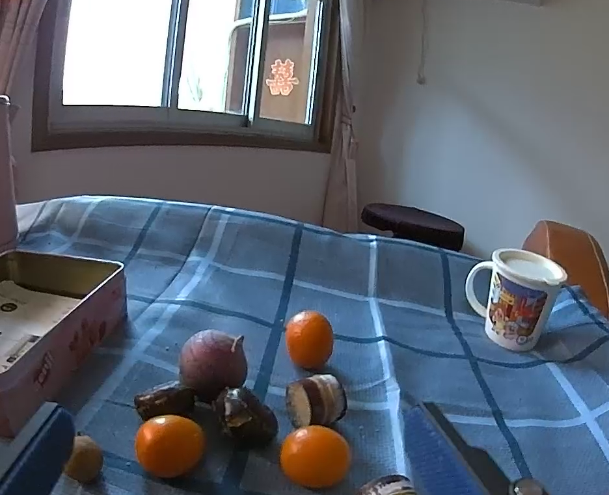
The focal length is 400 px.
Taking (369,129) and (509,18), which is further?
(369,129)

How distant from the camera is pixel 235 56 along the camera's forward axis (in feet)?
6.12

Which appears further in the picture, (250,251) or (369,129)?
(369,129)

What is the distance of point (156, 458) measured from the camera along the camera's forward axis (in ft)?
0.57

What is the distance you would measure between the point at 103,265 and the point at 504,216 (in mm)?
2470

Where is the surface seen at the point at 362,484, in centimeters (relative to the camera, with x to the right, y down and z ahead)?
(4.0, 13.8, 20.6)

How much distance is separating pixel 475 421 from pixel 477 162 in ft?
7.89

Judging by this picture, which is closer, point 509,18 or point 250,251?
point 250,251

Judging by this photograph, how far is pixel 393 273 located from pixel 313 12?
2.34 metres

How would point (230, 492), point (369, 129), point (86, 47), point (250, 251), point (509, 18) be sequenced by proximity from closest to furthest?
point (230, 492)
point (250, 251)
point (86, 47)
point (509, 18)
point (369, 129)

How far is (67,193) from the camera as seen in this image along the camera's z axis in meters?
1.21

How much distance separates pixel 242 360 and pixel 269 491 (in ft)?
0.30

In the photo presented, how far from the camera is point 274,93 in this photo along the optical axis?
2.23 metres

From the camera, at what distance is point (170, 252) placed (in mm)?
495

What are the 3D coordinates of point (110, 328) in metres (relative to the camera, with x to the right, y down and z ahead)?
(-0.170, 0.070, 0.316)

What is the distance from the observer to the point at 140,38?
4.515 feet

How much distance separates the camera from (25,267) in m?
0.35

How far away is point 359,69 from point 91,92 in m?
1.74

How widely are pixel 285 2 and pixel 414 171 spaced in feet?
4.46

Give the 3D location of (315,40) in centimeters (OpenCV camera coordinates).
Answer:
(11.6, -133.1, 231.5)

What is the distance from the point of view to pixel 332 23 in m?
2.31

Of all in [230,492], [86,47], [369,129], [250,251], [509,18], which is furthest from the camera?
[369,129]

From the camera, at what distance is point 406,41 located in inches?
96.63
